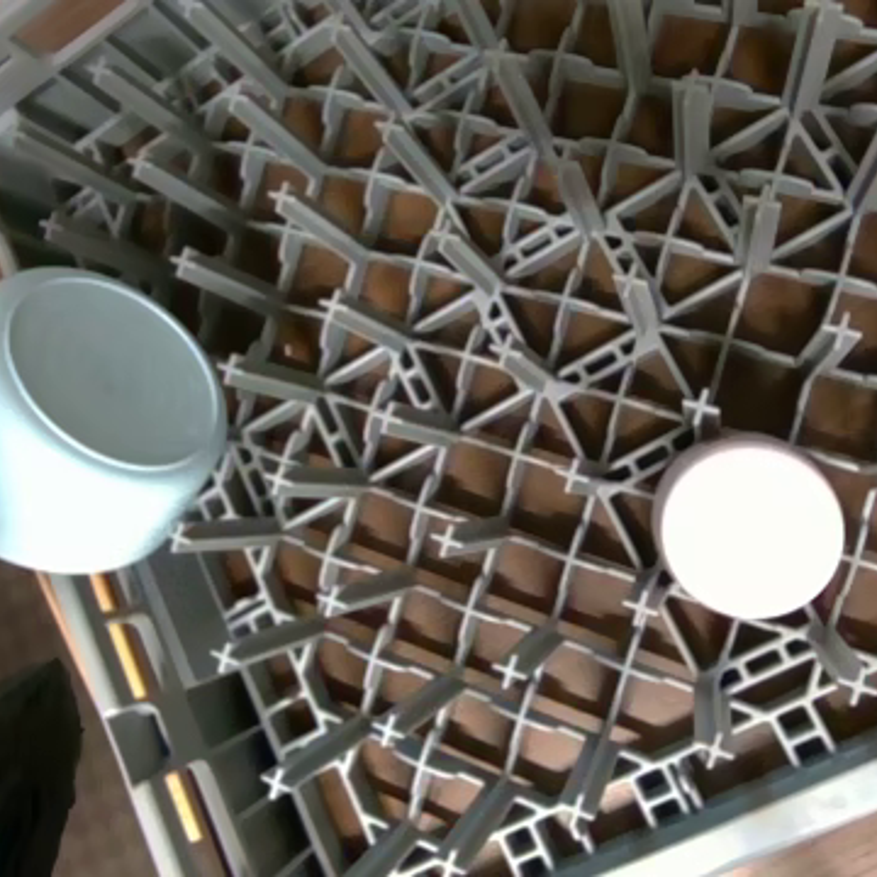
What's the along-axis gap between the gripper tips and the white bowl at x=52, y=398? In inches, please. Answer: 6.7
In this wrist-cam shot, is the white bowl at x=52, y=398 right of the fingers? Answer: No
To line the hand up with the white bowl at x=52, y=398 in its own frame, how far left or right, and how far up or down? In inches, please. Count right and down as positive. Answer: [-5.8, 1.0]
